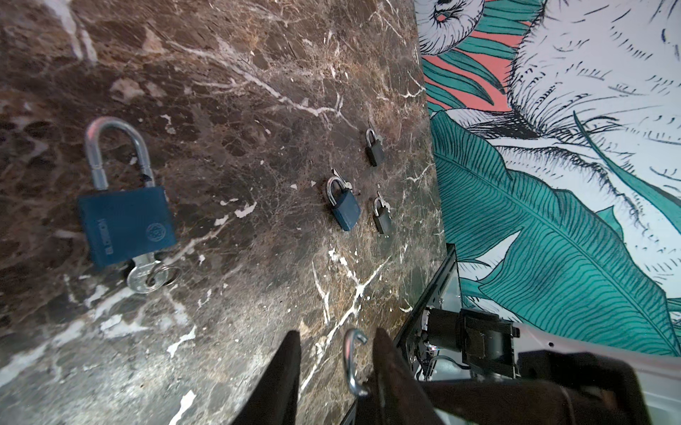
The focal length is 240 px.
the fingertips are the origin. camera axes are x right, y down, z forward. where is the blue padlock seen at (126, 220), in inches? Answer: (-4.4, -1.7, 1.4)
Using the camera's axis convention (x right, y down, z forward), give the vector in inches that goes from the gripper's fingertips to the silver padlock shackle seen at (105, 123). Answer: (-4.6, -3.5, 1.1)
